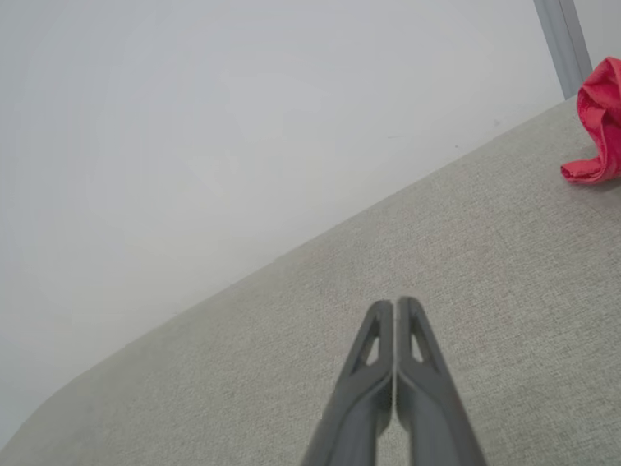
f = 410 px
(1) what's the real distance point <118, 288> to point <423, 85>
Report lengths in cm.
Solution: Around 63.0 cm.
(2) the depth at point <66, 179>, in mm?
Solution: Close to 717 mm.
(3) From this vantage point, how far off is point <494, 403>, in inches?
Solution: 7.0 in, roughly.
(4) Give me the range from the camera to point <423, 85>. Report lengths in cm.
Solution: Somewhere near 58.8 cm.
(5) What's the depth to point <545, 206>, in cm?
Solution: Maybe 26.5 cm.
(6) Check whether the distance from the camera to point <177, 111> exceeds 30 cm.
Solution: Yes.
